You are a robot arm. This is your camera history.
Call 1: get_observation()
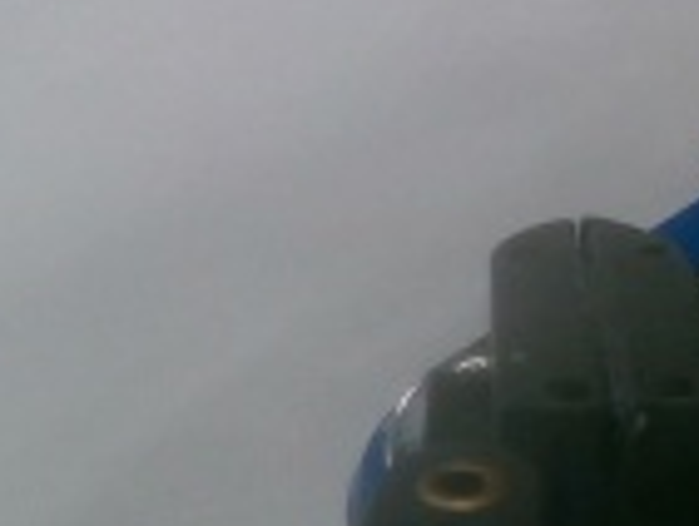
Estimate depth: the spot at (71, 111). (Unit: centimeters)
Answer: 19.3
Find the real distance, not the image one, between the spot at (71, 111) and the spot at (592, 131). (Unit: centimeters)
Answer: 9.1
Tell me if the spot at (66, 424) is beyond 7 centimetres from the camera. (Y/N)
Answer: Y.
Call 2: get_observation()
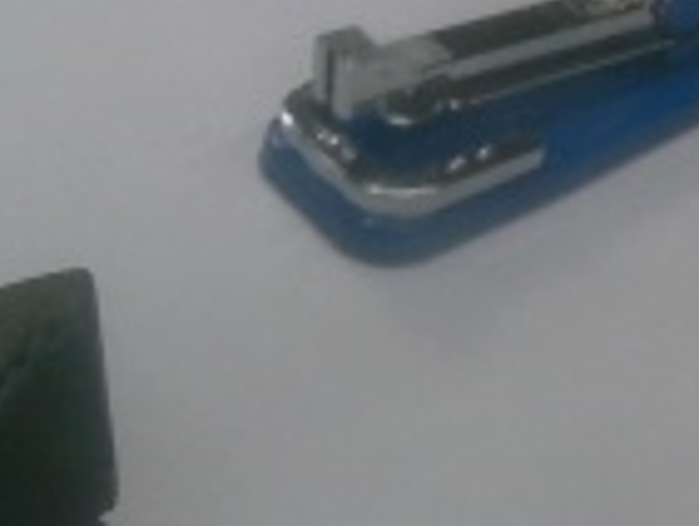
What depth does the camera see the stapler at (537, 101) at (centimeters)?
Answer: 25.7
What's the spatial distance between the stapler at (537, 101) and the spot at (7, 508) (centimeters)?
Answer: 20.0
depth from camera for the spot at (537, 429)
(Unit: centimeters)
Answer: 20.3
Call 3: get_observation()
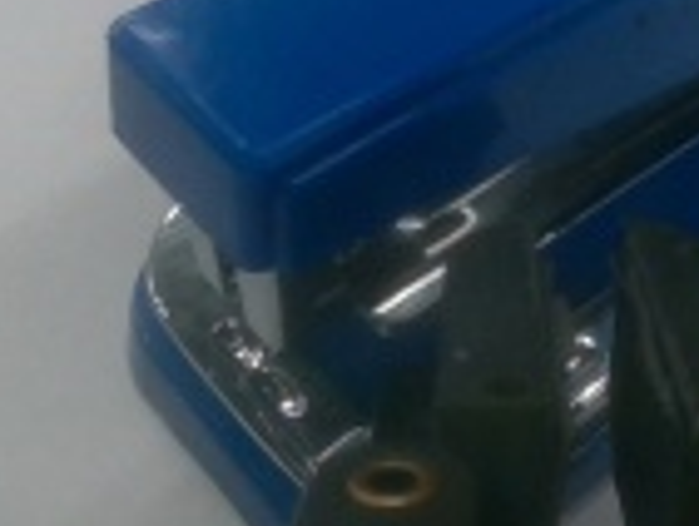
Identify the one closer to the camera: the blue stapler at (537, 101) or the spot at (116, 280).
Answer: blue stapler at (537, 101)
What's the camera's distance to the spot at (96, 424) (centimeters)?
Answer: 13.3
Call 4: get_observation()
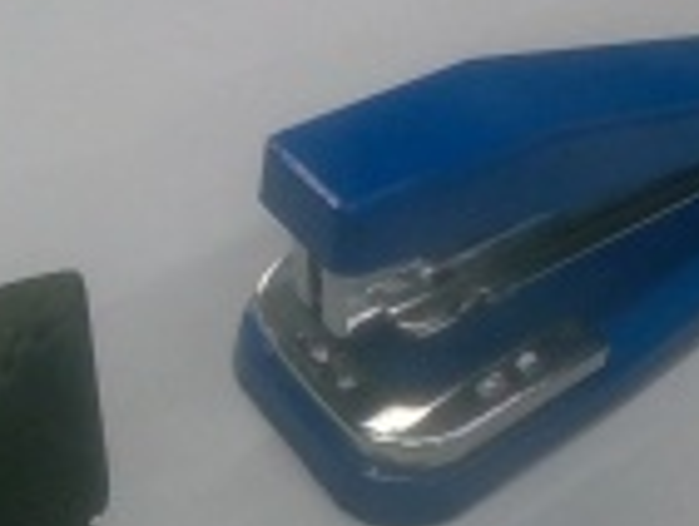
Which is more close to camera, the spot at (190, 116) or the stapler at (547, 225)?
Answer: stapler at (547, 225)
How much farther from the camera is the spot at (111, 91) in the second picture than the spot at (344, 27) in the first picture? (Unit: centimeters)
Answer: 8.4
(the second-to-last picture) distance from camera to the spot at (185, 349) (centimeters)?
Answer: 12.2
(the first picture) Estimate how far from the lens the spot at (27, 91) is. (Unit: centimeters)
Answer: 19.7
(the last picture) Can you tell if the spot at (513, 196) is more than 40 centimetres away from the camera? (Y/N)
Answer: N.
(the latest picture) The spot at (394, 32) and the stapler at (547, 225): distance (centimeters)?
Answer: 11.2
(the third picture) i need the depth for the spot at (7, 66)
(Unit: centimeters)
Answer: 17.1
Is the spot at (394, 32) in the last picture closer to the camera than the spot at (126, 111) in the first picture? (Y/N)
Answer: N.
